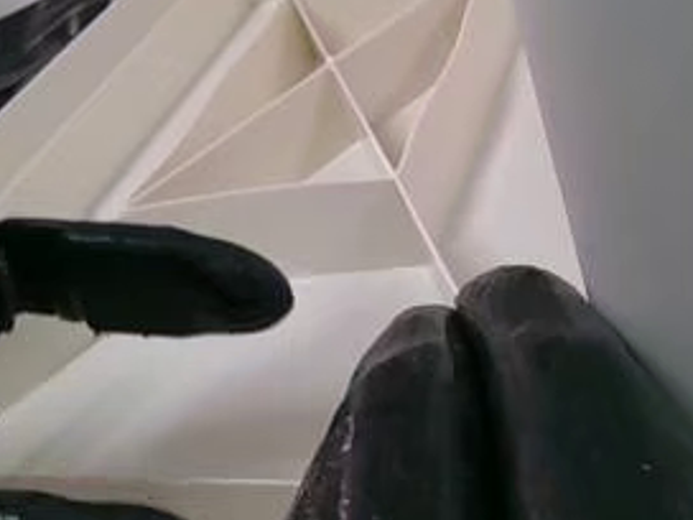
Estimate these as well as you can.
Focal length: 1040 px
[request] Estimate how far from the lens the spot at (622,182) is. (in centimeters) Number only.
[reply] 7.5
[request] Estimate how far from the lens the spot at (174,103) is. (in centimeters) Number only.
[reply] 40.6
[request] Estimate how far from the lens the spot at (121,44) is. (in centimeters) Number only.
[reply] 40.8
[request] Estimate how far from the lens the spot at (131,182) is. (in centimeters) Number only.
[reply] 36.9
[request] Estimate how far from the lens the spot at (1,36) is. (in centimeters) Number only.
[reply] 53.5
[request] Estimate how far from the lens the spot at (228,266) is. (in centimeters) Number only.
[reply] 23.0
